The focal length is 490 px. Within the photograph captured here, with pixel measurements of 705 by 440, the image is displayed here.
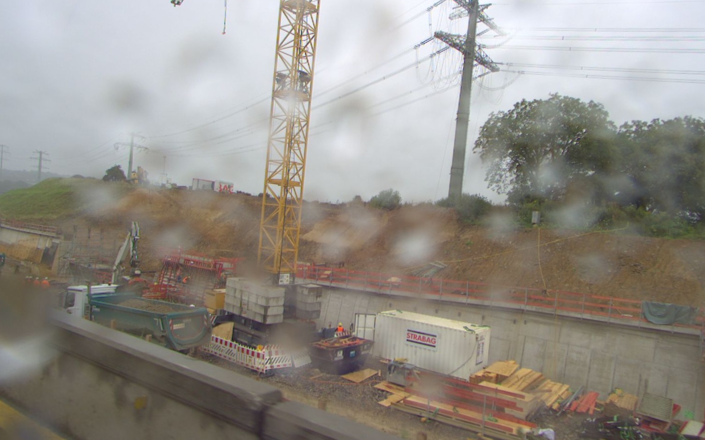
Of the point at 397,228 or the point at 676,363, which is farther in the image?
the point at 397,228

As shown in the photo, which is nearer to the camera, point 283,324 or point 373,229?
point 283,324

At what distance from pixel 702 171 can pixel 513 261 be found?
68.4ft

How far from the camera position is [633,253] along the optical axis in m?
35.6

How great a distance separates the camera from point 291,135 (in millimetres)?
29549

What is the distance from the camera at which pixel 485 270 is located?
3843 cm

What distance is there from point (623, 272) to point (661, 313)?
799cm

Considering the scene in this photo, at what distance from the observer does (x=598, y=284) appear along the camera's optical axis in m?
33.4

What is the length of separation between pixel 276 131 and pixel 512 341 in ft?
63.8

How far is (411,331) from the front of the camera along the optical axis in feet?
88.8

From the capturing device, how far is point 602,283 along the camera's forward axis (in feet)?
110

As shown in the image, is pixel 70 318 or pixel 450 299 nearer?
pixel 70 318

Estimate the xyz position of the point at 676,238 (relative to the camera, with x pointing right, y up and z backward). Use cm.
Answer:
(2497, -136, -3738)

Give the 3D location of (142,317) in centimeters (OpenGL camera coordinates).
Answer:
(-970, -437, -2266)

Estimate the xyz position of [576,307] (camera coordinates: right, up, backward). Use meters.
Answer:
(14.59, -5.45, -31.40)

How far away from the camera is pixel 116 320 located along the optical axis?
23504 millimetres

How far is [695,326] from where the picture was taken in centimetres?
2559

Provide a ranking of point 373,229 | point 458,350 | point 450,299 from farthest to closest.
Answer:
point 373,229 → point 450,299 → point 458,350

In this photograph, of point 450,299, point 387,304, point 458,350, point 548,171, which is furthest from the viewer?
point 548,171

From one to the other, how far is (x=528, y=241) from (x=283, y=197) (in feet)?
73.8

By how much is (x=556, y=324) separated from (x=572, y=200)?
27723 mm

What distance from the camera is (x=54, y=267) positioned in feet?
243

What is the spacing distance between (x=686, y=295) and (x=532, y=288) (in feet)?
31.8
